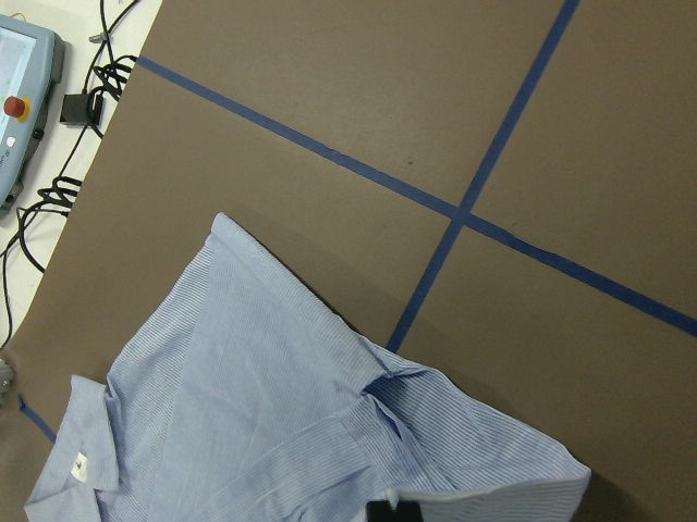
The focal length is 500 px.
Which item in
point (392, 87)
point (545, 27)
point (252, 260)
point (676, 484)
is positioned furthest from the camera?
point (252, 260)

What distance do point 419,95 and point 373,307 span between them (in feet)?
0.580

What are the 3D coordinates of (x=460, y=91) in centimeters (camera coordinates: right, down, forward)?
(8.7, -13.2, 39.6)

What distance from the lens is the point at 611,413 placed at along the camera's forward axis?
0.328 m

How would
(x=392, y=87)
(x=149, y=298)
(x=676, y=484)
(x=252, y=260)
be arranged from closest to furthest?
1. (x=676, y=484)
2. (x=392, y=87)
3. (x=252, y=260)
4. (x=149, y=298)

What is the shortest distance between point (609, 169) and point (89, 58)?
72.7 centimetres

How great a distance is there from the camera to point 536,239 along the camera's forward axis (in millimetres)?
360

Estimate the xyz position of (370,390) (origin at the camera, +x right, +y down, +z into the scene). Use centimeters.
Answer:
(1.6, 10.3, 39.4)

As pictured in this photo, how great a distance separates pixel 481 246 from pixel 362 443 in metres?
0.175

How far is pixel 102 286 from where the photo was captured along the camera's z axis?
0.533 meters

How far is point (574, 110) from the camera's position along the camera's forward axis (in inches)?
14.15

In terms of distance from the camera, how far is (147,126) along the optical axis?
534 millimetres

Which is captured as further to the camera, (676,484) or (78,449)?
(78,449)

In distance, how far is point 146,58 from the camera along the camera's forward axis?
54.6 centimetres

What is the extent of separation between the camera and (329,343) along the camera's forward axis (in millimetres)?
398

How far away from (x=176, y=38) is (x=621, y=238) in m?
0.467

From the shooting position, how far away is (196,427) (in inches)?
18.11

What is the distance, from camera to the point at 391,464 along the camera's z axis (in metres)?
0.375

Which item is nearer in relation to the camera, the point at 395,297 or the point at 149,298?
the point at 395,297

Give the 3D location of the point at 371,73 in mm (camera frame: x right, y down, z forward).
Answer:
(19, -159, 430)

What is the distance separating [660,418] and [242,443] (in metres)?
0.320

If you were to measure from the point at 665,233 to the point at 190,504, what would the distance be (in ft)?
1.444
